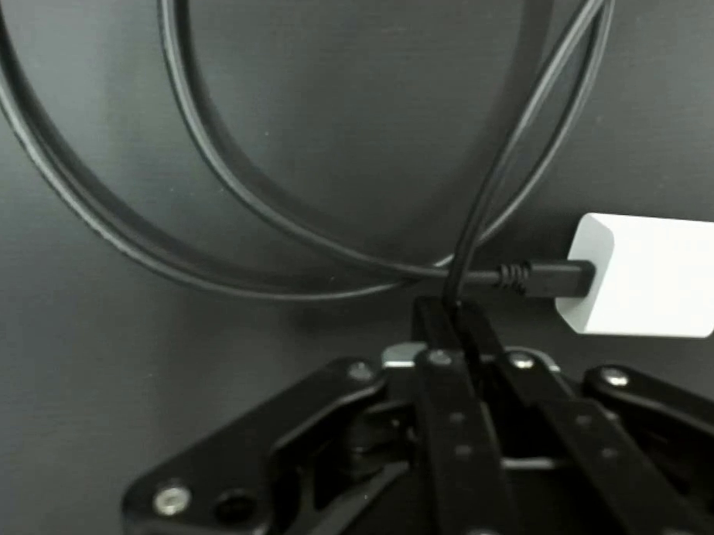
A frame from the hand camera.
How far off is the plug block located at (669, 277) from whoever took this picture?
The camera sees the plug block located at (669, 277) at a depth of 187 mm.
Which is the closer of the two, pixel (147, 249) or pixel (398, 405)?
Of pixel (147, 249) and pixel (398, 405), nearest the camera position is pixel (398, 405).
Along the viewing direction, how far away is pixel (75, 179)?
The camera is separated from pixel (75, 179) by 169 mm.
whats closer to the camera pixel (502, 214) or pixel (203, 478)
Weighing pixel (502, 214) against pixel (203, 478) for camera distance, the nearer is pixel (203, 478).
